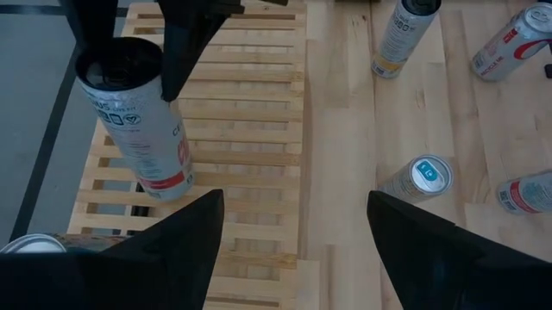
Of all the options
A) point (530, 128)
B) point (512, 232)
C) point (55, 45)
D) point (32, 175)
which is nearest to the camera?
point (512, 232)

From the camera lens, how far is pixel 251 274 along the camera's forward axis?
28.3 centimetres

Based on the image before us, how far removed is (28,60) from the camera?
1.658 m

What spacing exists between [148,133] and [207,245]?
145mm

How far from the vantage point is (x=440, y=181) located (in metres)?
0.334

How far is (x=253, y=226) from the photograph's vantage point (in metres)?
0.293

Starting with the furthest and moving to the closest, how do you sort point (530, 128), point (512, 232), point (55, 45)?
point (55, 45), point (530, 128), point (512, 232)

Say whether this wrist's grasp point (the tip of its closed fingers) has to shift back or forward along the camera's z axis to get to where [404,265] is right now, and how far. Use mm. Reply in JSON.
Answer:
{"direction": "back", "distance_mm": 24}

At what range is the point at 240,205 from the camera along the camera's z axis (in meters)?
0.301

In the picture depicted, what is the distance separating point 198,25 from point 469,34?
60.3 centimetres

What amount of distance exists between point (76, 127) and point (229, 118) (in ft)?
5.160

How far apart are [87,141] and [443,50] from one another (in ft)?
5.365

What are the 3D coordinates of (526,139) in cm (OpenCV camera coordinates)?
(43.4, -3.1, 48.2)

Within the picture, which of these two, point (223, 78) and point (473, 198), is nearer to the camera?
point (223, 78)

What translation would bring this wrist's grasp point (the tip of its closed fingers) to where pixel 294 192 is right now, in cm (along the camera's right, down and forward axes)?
(0.8, 1.9, 19.4)

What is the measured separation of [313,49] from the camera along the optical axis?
55.7 centimetres

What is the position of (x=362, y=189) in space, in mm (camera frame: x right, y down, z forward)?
(142, 53, 469)

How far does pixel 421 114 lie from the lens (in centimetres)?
50.5

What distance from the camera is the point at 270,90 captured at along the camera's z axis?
1.124 feet

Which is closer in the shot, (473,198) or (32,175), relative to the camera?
(473,198)

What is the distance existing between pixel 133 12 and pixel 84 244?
349 millimetres

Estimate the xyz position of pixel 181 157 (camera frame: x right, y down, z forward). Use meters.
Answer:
(-0.084, -0.001, 0.244)

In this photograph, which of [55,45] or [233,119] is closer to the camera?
[233,119]

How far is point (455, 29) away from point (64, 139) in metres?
1.777

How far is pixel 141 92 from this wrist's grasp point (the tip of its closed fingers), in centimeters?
13.0

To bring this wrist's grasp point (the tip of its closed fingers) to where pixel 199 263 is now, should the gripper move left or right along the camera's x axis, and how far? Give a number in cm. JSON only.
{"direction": "left", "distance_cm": 3.1}

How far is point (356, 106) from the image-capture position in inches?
20.29
